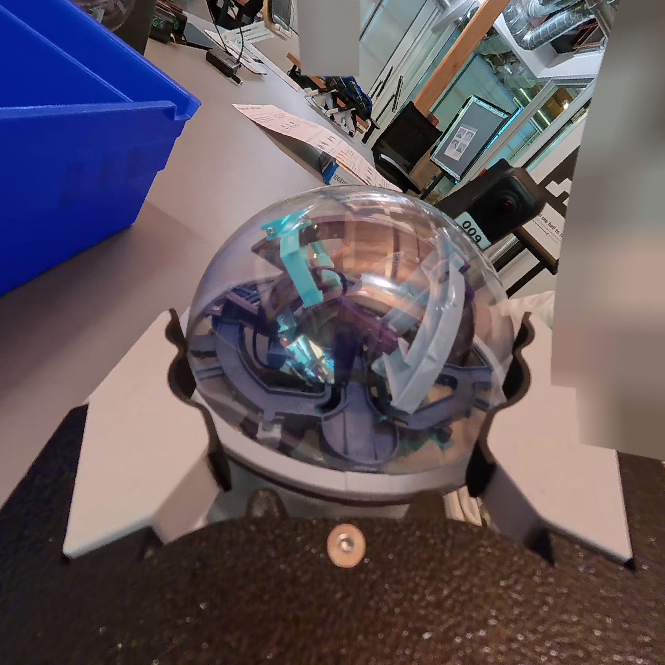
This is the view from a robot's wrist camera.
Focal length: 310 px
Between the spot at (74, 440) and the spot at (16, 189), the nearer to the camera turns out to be the spot at (74, 440).
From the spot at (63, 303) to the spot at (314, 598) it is twenty centimetres.
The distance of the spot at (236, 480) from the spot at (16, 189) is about fifteen centimetres.
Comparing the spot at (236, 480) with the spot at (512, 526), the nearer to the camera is the spot at (512, 526).
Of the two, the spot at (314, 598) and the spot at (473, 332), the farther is the spot at (473, 332).
